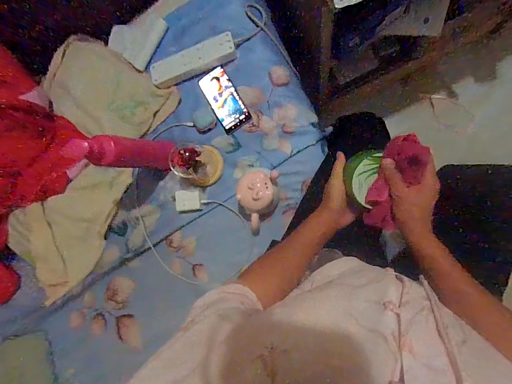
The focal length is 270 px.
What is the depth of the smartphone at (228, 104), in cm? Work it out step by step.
Edge pixels: (208, 73), (240, 127)
Real size across the line of sight ~ 15.5 cm
Apparent size = sqrt((240 - 208)**2 + (127 - 73)**2) = 63 px
Distance from the camera = focal length * real size / apparent size = 270 * 15.5 / 63 = 66.4 cm
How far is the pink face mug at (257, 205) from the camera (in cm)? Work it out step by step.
Edge pixels: (256, 167), (256, 234)
Real size across the line of sight ~ 14.6 cm
Apparent size = 234 - 167 = 67 px
Distance from the camera = focal length * real size / apparent size = 270 * 14.6 / 67 = 58.8 cm
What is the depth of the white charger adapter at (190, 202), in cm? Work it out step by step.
Edge pixels: (174, 200), (201, 200)
Real size across the line of sight ~ 6.7 cm
Apparent size = 201 - 174 = 27 px
Distance from the camera = focal length * real size / apparent size = 270 * 6.7 / 27 = 67.0 cm
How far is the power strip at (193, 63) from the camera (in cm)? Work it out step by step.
Edge pixels: (151, 80), (234, 43)
Real size across the line of sight ~ 22.2 cm
Apparent size = sqrt((234 - 151)**2 + (80 - 43)**2) = 91 px
Distance from the camera = focal length * real size / apparent size = 270 * 22.2 / 91 = 65.9 cm
